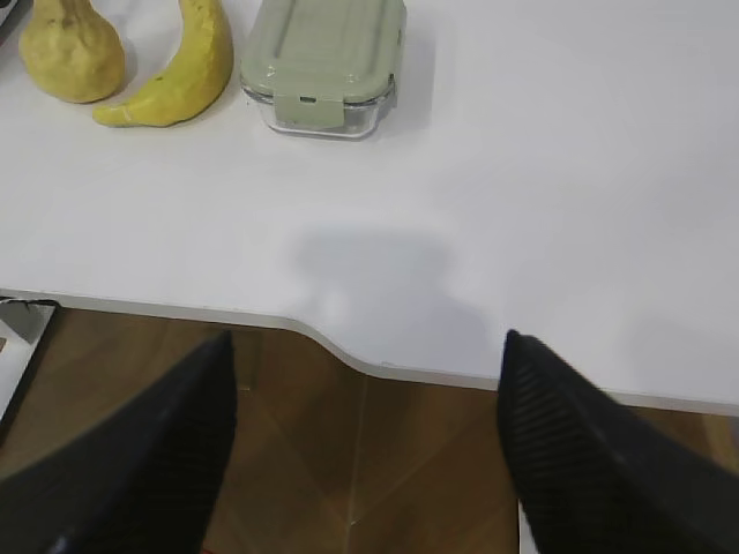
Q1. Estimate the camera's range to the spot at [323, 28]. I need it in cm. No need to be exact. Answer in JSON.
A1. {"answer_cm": 40}

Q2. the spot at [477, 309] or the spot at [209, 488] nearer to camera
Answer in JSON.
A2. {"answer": "spot at [209, 488]"}

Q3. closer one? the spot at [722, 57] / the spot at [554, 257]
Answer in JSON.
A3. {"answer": "spot at [554, 257]"}

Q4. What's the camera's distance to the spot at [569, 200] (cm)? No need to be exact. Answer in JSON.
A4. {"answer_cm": 39}

